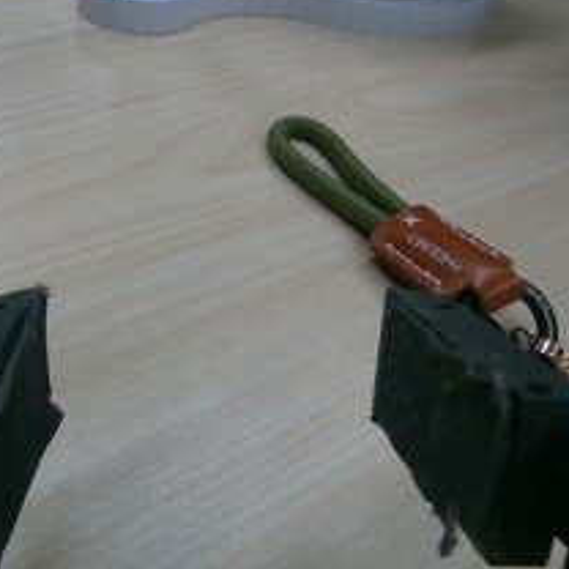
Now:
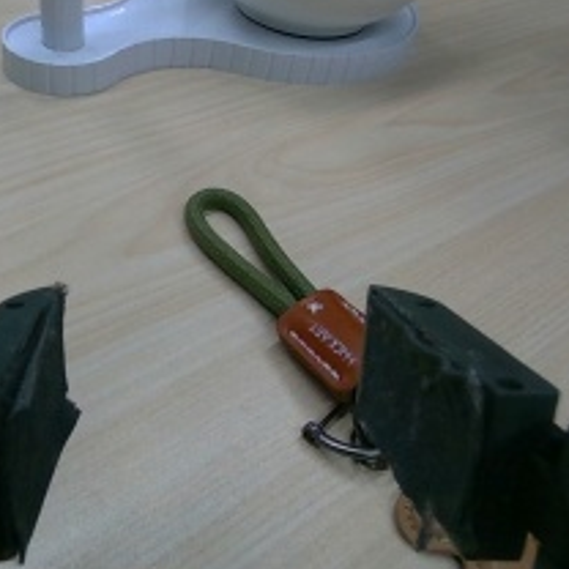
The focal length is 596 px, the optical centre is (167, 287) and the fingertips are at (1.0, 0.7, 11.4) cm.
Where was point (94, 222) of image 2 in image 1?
[174, 143]
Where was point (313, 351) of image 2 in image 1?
[411, 261]
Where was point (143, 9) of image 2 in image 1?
out of view
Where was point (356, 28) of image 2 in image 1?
out of view
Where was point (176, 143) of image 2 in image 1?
[254, 80]
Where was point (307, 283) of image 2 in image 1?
[401, 202]
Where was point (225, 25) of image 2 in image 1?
out of view
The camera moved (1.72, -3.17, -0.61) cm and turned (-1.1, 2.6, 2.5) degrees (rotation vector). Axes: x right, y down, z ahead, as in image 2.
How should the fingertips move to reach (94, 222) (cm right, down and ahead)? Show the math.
Match in image 1: (174, 143)
Lens distortion: small
Without the rotation = (174, 143) rotated by (1.1, -2.6, -2.5) degrees = (140, 131)
Parallax in y = 131 − 222 = -91 px
Pixels from centre = 131 − 287 = -156 px
Depth = (focal length × move down − pixels from centre × move ahead) ÷ parallax = (596 × (-3.17) − (-156) × (-0.61)) ÷ (-91) = (-1889.32 − 95.16) ÷ (-91) = -1984.48 ÷ (-91) = 21.8 cm
Right of the camera = (x − centre x) × depth ÷ focal length = (94 − 167) × 21.8 ÷ 596 = -2.7 cm
Down from the camera = (y − centre y) × depth ÷ focal length = (222 − 287) × 21.8 ÷ 596 = -2.4 cm
From the fingertips = (right, down, depth) − fingertips = (-2.7, -2.4, 21.8) − (1.0, 0.7, 11.4) = (-3.7, -3.1, 10.4) cm
If I closed now, would that point be between the fingertips? no
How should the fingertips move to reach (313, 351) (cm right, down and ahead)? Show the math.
Match in image 1: (411, 261)
Lens distortion: small
Without the rotation = (411, 261) rotated by (1.1, -2.6, -2.5) degrees = (379, 240)
Parallax in y = 240 − 351 = -111 px
Pixels from centre = 240 − 287 = -47 px
Depth = (focal length × move down − pixels from centre × move ahead) ÷ parallax = (596 × (-3.17) − (-47) × (-0.61)) ÷ (-111) = (-1889.32 − 28.67) ÷ (-111) = -1917.99 ÷ (-111) = 17.3 cm
Right of the camera = (x − centre x) × depth ÷ focal length = (313 − 167) × 17.3 ÷ 596 = 4.2 cm
Down from the camera = (y − centre y) × depth ÷ focal length = (351 − 287) × 17.3 ÷ 596 = 1.9 cm
From the fingertips = (right, down, depth) − fingertips = (4.2, 1.9, 17.3) − (1.0, 0.7, 11.4) = (3.2, 1.2, 5.9) cm
If I closed now, would that point be between the fingertips? no
